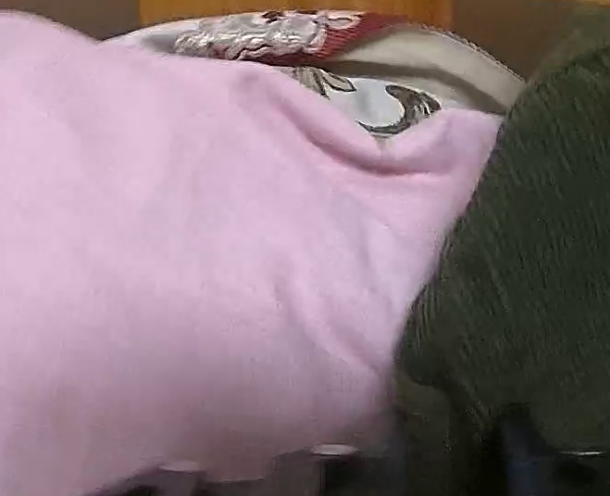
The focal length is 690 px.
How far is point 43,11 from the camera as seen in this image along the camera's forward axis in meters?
0.26

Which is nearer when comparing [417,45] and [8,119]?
[8,119]

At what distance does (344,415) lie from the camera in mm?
175

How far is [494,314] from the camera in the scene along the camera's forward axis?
0.505 feet

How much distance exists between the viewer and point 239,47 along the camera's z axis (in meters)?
0.23

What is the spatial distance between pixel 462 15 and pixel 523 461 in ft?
0.59

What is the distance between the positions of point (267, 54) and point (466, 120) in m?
0.07

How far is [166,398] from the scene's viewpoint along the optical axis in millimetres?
162

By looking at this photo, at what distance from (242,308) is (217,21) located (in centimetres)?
11.5

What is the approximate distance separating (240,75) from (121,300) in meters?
0.08

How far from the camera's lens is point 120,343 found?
0.16 meters

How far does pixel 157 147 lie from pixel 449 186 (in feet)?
0.29

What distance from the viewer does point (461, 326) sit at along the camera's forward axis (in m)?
0.15

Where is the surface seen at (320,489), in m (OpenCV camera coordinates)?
(0.001, 0.033, 0.093)

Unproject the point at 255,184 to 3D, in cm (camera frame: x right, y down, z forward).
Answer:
(-1.4, -1.7, 18.9)

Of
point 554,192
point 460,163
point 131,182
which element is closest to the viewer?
point 554,192

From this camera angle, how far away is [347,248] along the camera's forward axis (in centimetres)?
19.3

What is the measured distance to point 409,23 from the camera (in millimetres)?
237

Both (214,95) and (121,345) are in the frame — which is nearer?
(121,345)

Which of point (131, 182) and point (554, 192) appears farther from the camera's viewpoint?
point (131, 182)

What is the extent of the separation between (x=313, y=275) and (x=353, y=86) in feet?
0.23

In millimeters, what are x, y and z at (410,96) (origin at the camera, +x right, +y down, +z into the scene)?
(34, -50, 224)

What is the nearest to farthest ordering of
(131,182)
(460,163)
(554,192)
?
(554,192) → (131,182) → (460,163)
